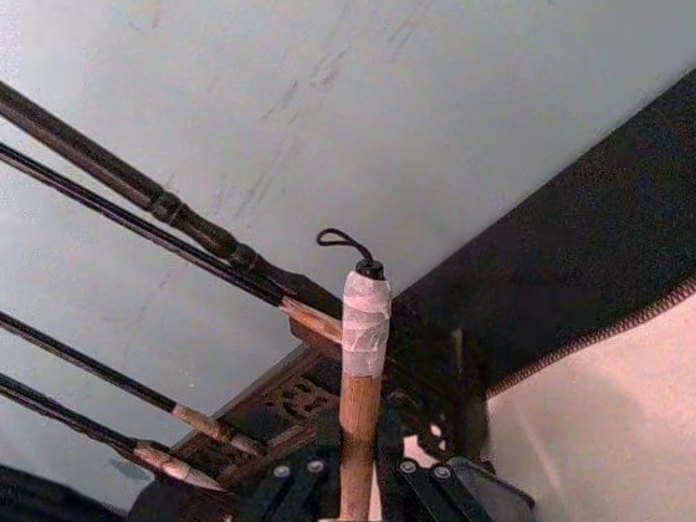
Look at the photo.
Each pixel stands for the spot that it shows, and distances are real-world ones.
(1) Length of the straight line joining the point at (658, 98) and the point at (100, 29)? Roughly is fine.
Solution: approx. 361 mm
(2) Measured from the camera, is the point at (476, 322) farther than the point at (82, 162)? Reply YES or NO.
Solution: YES
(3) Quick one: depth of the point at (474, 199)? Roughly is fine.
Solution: approx. 375 mm
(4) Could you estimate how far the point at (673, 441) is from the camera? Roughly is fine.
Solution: approx. 188 mm
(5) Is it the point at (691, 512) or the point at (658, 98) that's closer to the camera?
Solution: the point at (691, 512)
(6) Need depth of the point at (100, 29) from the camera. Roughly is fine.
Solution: approx. 325 mm
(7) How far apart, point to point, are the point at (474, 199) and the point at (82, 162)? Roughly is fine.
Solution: approx. 271 mm
